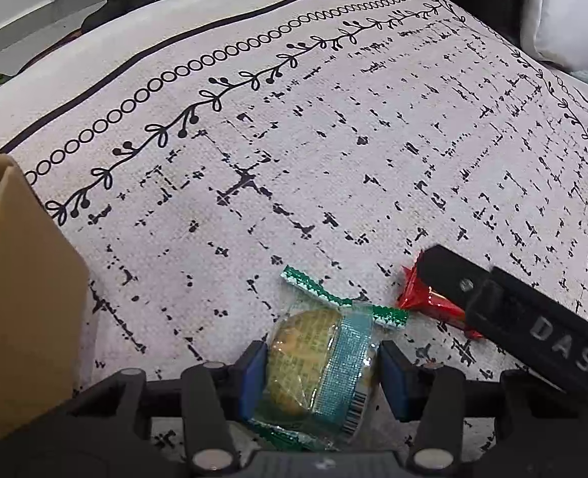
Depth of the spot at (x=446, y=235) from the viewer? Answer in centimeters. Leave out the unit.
20.9
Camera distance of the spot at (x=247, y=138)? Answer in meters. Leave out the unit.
0.210
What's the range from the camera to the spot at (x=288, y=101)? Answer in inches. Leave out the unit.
9.1
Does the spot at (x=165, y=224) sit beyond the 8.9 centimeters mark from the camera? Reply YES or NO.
YES.
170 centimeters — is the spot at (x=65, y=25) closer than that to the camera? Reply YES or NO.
YES.
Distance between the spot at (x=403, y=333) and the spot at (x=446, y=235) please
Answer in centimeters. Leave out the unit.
6.8
